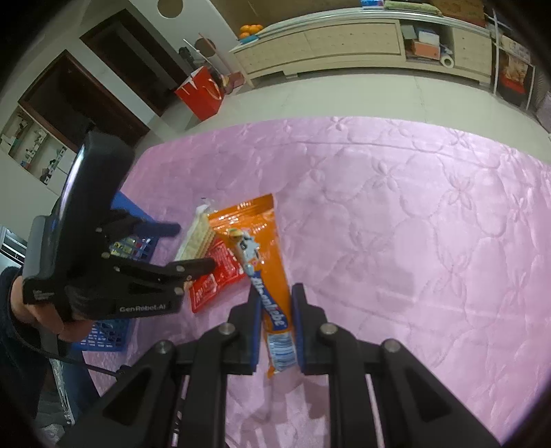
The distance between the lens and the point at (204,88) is 121.1 cm.
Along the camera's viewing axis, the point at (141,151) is 197.1 cm out.
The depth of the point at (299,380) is 13.0 cm.
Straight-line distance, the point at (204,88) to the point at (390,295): 166.4 cm.
